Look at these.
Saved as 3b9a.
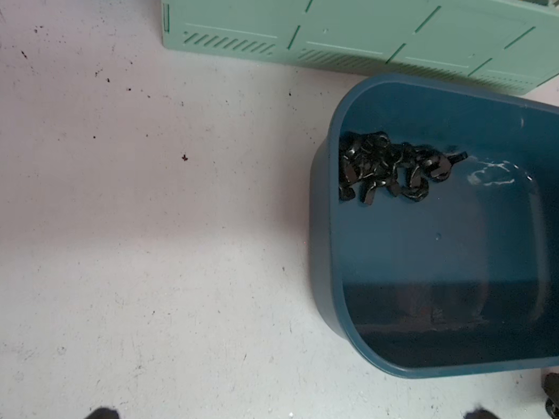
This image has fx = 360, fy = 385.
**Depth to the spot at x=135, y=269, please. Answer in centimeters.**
21.7

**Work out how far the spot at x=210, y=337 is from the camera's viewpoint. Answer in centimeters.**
22.1

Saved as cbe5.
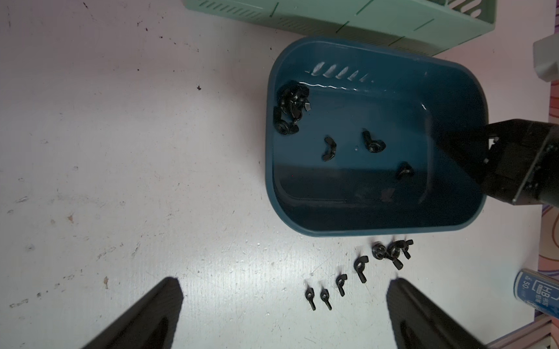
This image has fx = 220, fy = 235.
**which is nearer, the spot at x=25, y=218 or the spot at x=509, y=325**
spot at x=25, y=218

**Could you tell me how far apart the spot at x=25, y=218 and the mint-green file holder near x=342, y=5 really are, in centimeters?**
32.6

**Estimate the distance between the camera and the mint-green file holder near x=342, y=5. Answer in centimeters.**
19.9

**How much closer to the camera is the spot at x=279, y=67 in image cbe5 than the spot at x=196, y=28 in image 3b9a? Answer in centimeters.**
4.0

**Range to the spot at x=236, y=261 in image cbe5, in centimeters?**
24.8

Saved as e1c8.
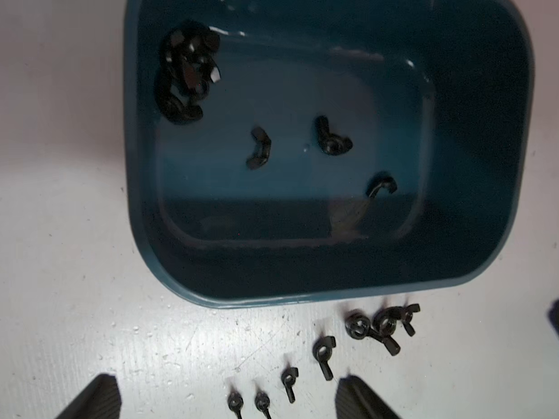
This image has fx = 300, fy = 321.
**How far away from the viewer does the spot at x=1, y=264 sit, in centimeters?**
15.1

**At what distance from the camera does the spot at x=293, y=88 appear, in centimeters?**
21.9

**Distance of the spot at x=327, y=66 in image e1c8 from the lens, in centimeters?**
22.8

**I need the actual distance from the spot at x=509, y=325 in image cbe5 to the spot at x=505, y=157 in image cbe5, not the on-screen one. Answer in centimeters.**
46.7

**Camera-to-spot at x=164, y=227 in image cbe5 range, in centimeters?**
22.1

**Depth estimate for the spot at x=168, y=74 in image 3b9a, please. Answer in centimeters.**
24.5

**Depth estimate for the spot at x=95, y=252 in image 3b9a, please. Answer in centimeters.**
21.3

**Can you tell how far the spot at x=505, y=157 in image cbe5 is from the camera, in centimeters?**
20.4

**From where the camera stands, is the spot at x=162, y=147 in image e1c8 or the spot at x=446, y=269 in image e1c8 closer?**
spot at x=162, y=147 in image e1c8

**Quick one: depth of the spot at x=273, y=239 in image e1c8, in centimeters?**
22.4

